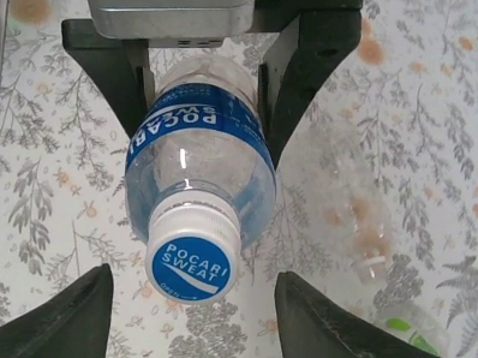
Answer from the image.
Q: If the image is revealed gradually from the bottom up, which of the bottle at (201, 180) or the white cap at (195, 243) appears first?
A: The white cap.
Q: Reading the photo as a north-up map, which of the white cap at (195, 243) or the bottle at (201, 180) would you reach first when walking in from its southern edge?
A: The white cap.
